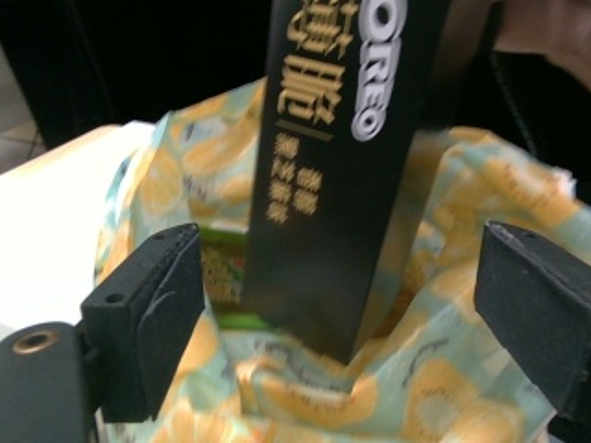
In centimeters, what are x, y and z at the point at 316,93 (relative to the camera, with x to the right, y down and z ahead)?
(0.7, -4.1, 12.8)

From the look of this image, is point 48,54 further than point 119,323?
Yes

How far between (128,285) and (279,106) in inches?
3.38

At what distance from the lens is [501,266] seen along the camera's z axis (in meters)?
0.089

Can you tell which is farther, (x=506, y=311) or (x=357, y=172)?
(x=357, y=172)

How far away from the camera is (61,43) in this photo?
1.229 m

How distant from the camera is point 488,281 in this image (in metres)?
0.095

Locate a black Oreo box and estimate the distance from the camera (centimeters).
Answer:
(335, 167), 13.2 centimeters

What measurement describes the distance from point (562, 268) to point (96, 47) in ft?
4.962

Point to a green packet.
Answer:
[224, 277]

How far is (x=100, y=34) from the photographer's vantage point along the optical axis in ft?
4.214

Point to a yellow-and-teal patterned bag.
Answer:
(464, 203)

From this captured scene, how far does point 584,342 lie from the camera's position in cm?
6.5

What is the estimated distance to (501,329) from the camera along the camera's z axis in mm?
90

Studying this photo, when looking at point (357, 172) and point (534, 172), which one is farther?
point (534, 172)

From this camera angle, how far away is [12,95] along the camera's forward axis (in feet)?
5.090

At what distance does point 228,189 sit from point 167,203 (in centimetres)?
4.2

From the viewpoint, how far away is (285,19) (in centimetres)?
12.8

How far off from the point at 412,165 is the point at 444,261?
98mm

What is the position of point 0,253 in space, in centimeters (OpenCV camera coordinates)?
(-26.4, 2.9, 35.8)
